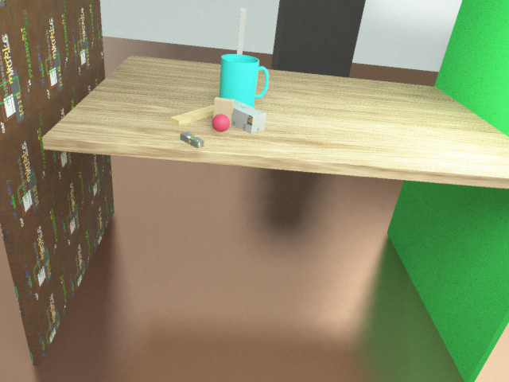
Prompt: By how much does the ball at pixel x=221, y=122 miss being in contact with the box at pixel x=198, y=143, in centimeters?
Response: 7.0

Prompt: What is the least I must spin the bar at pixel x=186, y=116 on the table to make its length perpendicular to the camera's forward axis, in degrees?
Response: 54

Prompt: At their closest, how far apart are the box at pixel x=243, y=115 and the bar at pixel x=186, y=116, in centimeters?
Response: 1.8

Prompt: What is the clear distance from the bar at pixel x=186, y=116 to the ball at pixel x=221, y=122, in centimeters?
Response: 6.4

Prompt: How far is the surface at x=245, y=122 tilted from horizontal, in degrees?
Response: 90

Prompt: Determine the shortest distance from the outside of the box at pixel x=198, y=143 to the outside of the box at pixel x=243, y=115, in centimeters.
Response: 14.2

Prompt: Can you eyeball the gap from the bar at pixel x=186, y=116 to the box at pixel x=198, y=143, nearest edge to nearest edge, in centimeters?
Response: 7.2

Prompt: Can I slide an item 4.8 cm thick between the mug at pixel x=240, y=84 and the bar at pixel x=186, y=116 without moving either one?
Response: no

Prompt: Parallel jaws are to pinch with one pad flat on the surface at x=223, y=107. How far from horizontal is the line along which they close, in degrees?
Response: 0

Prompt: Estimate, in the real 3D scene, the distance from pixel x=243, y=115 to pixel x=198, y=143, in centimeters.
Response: 16.3

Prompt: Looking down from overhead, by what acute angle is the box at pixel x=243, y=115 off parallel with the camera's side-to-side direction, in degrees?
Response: 46

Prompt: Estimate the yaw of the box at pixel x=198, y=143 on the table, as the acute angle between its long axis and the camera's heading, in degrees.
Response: 52

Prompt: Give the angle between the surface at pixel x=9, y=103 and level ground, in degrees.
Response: 90

